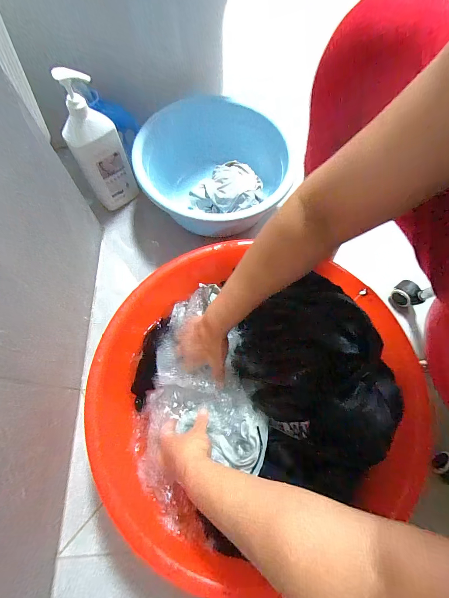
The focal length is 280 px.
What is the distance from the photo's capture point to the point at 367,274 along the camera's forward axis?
69.9 cm

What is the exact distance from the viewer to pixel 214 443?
43.2cm

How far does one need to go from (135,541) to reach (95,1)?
0.951m

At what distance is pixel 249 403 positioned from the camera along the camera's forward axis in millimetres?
460

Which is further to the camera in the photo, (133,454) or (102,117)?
(102,117)

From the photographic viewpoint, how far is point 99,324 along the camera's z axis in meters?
0.624

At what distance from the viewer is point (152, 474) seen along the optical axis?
423mm

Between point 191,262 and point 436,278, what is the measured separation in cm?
37.6

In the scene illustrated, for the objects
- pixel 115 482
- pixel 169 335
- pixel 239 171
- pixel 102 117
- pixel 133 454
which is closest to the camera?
pixel 115 482

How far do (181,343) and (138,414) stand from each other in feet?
0.463

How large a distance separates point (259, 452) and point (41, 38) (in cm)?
94.5

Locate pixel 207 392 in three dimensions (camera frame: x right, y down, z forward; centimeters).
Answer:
(-2.8, 15.9, 47.4)

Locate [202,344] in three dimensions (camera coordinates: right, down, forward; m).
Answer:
(-0.035, 0.072, 0.443)

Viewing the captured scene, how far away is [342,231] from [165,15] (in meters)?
0.723

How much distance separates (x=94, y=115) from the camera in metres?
0.565

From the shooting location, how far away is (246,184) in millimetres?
637

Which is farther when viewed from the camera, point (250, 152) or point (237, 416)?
point (250, 152)

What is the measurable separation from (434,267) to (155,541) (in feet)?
1.678

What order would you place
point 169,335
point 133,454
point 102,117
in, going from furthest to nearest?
point 102,117 > point 169,335 > point 133,454

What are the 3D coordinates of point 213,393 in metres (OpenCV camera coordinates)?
(-0.018, 0.163, 0.480)

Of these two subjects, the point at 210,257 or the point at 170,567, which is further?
the point at 210,257

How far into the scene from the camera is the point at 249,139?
2.322 ft

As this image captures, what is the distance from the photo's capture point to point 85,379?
0.586 meters
